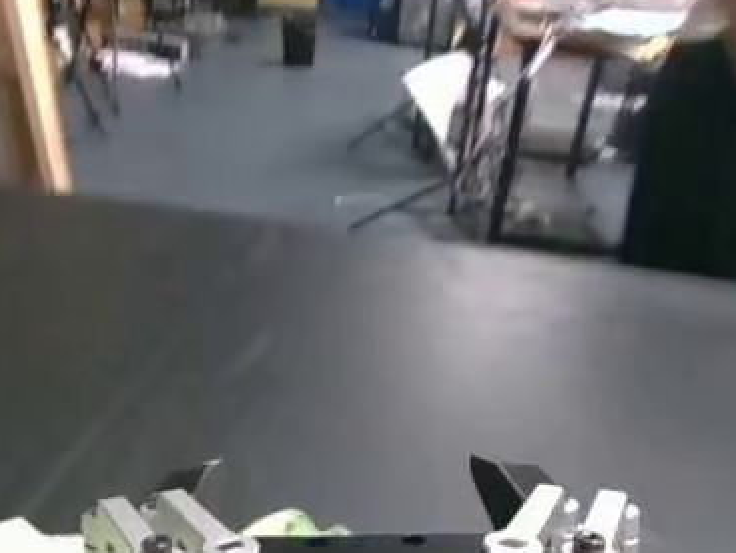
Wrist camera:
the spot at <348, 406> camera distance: 35 centimetres
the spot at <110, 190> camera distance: 272 centimetres
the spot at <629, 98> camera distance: 368 centimetres
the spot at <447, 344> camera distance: 42 centimetres
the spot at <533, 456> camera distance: 33 centimetres
